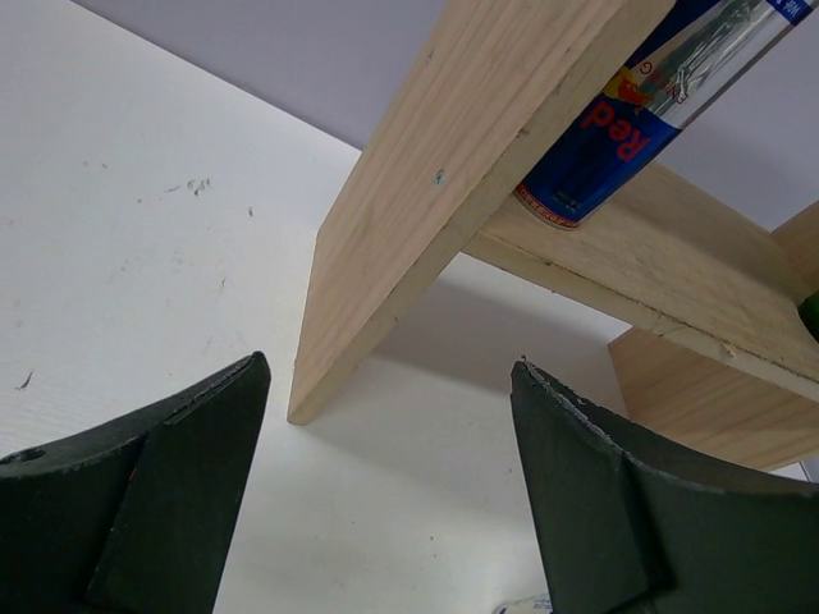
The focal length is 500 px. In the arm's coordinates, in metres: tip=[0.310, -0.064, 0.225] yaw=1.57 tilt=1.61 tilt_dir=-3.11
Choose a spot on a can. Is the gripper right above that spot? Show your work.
Can: pixel (707, 41)
Spot straight below the gripper: (213, 553)
Error right in the image ≈ 0.076 m
Error up in the image ≈ 0.116 m
Image right, in the arm's axes = (cos(yaw), sin(yaw)) = (cos(1.57), sin(1.57)) = (0.001, 1.000)
Image up, in the arm's axes = (-sin(yaw), cos(yaw)) = (-1.000, 0.001)
Move = error right × image right + error up × image up = 0.076 × (0.001, 1.000) + 0.116 × (-1.000, 0.001) = (-0.116, 0.076) m
New position = tip + move = (0.310, -0.064) + (-0.116, 0.076) = (0.194, 0.012) m
Distance to move = √((-0.116)² + 0.076²) = 0.139 m
Lined up (within 0.02 m)? 0.139 ≥ 0.02, so no
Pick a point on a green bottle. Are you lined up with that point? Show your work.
Green bottle: pixel (809, 310)
Spot straight below the gripper: (213, 553)
Error right in the image ≈ 0.340 m
Error up in the image ≈ 0.167 m
Image right, in the arm's axes = (cos(yaw), sin(yaw)) = (cos(1.57), sin(1.57)) = (0.001, 1.000)
Image up, in the arm's axes = (-sin(yaw), cos(yaw)) = (-1.000, 0.001)
Move = error right × image right + error up × image up = 0.340 × (0.001, 1.000) + 0.167 × (-1.000, 0.001) = (-0.167, 0.340) m
New position = tip + move = (0.310, -0.064) + (-0.167, 0.340) = (0.143, 0.276) m
Distance to move = √((-0.167)² + 0.340²) = 0.379 m
Lined up (within 0.02 m)? 0.379 ≥ 0.02, so no
